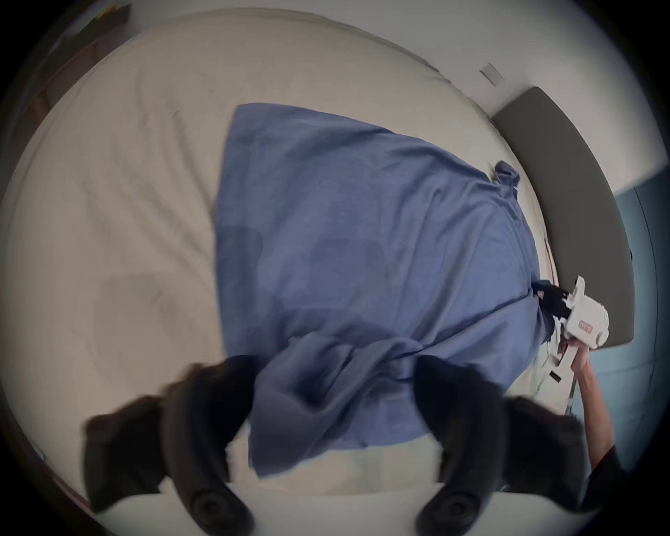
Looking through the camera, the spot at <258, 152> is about 14 cm away.
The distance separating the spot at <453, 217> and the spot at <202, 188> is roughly 26 cm.
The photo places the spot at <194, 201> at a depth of 12 cm.
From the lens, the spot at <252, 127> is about 14 cm away.
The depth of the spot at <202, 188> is 12 cm.
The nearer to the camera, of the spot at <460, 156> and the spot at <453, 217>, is the spot at <453, 217>.
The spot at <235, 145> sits 14 cm from the camera.
